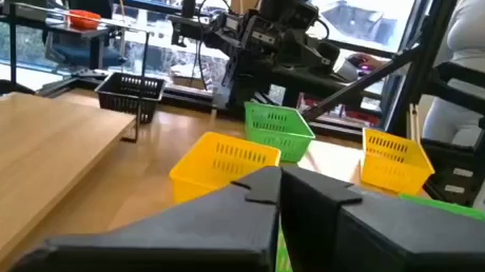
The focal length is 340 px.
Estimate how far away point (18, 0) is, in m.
1.830
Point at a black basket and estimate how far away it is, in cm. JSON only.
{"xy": [122, 82], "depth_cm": 77.9}
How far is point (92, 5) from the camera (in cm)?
297.4
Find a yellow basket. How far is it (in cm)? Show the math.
Position in the image: (396, 168)
Opposite edges: (364, 155), (430, 173)
Size in the image = √((430 − 364)² + (173 − 155)²) = 68 px
True size ≈ 11.2 cm
Distance = focal length × true size / size in the image = 340 × 11.2 / 68 = 56.0 cm
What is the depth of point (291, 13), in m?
0.606
